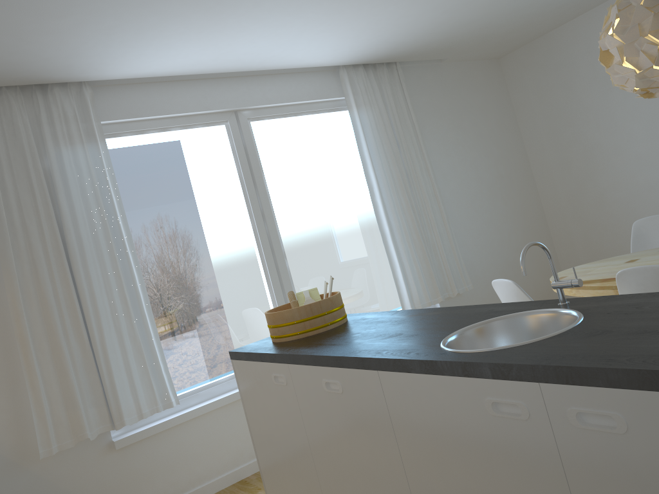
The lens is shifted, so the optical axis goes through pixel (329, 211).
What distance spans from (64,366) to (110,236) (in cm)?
78

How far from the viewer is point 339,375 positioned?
6.37 ft

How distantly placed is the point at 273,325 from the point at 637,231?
298cm

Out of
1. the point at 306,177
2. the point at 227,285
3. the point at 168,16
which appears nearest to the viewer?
the point at 168,16

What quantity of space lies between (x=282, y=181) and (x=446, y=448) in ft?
9.96

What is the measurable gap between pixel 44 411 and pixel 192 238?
4.47 ft

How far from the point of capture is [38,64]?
10.4ft

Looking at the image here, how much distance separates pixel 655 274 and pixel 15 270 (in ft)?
10.5

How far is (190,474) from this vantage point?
11.6 ft

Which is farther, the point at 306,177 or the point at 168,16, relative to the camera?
the point at 306,177

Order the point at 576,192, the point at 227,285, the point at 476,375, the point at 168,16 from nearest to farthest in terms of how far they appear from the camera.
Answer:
the point at 476,375, the point at 168,16, the point at 227,285, the point at 576,192

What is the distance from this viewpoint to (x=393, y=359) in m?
1.67

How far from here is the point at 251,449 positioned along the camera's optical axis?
3.76m

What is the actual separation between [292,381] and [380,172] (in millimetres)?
2698

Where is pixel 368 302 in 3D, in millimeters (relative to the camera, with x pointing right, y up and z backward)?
(313, -737, -4583)

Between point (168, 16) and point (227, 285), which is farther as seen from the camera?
point (227, 285)

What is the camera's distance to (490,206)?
5402mm

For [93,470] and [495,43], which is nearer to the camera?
[93,470]

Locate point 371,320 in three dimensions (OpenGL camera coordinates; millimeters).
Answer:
(186, -481, -2514)

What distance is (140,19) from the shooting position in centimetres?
296

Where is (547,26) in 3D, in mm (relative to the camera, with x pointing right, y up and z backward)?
(1980, 1678, -5161)

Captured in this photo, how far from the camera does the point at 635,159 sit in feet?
16.3

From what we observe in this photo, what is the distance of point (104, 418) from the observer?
3262mm
